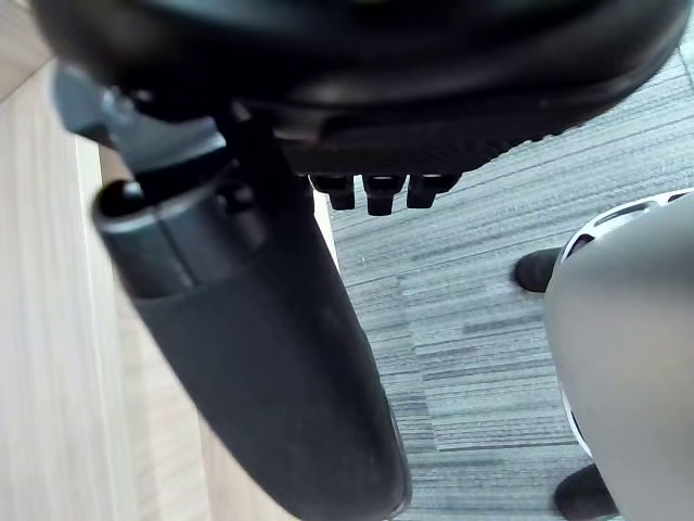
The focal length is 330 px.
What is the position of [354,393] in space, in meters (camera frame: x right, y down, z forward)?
(0.000, 0.024, 0.061)

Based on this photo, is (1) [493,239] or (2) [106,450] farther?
(1) [493,239]

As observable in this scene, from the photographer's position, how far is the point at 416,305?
605 mm

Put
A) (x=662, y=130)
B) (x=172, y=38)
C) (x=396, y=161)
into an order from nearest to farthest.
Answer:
(x=172, y=38)
(x=396, y=161)
(x=662, y=130)

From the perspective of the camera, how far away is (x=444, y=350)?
583mm

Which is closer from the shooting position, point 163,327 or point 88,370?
point 163,327

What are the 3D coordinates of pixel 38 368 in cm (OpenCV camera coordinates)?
(-25.4, 8.4, 25.7)

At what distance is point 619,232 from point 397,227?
1.652 feet

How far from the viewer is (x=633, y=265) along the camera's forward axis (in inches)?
4.57

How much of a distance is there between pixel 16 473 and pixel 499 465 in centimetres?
61.3

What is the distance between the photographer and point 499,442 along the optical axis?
54.1 centimetres

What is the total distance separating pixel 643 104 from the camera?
0.49m

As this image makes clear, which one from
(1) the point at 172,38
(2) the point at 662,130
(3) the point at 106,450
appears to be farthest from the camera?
(2) the point at 662,130

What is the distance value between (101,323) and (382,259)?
1.523ft

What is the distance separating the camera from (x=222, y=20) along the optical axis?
0.04 meters

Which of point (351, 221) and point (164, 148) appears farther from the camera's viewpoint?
point (351, 221)

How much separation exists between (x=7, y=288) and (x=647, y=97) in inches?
32.71

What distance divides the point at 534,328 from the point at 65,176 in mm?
615

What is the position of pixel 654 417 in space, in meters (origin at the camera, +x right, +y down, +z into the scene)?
(0.100, 0.052, 0.108)

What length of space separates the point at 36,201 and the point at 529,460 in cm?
70.7

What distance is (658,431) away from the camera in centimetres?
10.7

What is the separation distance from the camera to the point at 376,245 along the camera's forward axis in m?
0.64

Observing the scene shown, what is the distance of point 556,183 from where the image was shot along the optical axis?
53.3 centimetres
